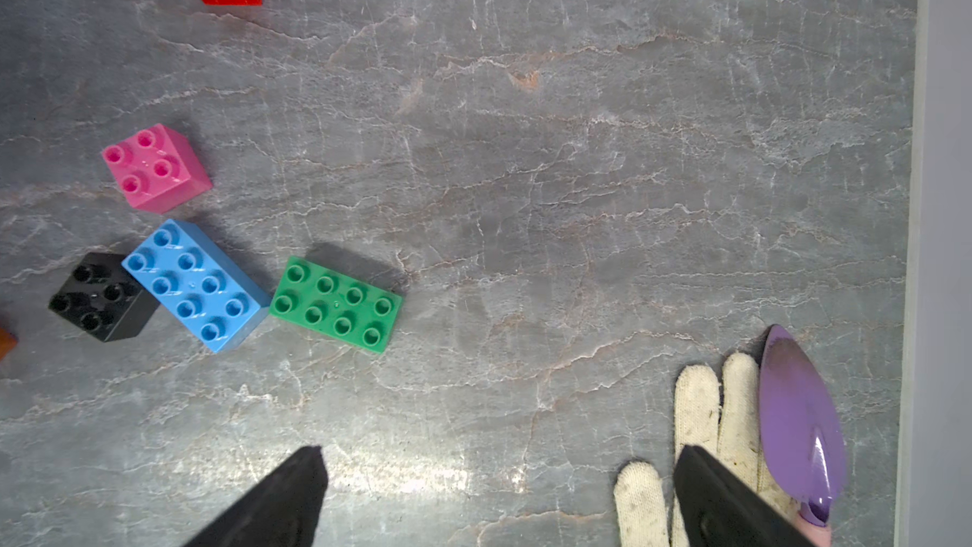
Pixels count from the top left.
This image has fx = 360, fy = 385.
### left or right to line up w/ the lego at (215, 300)?
left

### How far must I push the gripper forward so the fingertips line up with the pink brick (mm)? Number only.
122

### What's the left-right and up-down distance between where the gripper is pointing and the pink brick (mm)?
left 175, up 41

### If we only count the gripper's forward direction, how far is the lego at (215, 300) from the fingertips (mm)? Number only.
99

